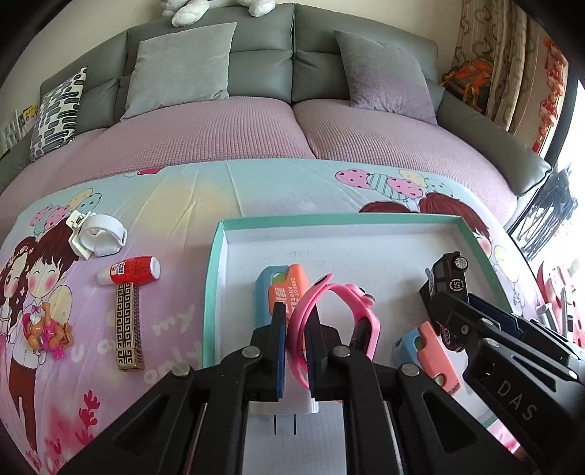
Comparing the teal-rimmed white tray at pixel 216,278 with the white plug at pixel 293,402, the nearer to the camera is the white plug.
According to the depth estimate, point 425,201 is 28.5cm from the camera.
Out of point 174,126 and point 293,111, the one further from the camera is point 293,111.
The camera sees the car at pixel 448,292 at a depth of 12.1cm.
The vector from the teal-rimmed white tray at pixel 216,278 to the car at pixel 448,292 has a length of 17.1cm.
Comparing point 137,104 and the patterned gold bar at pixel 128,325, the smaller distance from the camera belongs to the patterned gold bar at pixel 128,325.
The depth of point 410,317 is 17.6cm.
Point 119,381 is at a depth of 12.2cm.
